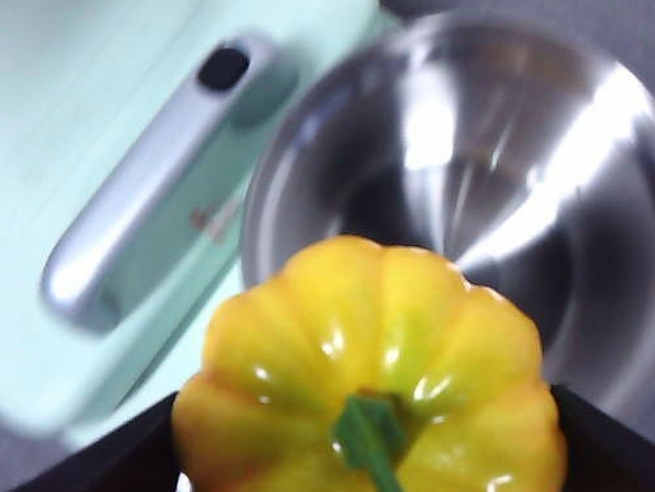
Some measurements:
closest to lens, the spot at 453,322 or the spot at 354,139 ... the spot at 453,322
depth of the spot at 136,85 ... 28.1 centimetres
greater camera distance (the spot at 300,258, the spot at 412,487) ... the spot at 300,258
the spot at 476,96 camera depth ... 22.8 centimetres
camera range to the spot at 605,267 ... 22.1 centimetres
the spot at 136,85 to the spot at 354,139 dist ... 11.4 centimetres
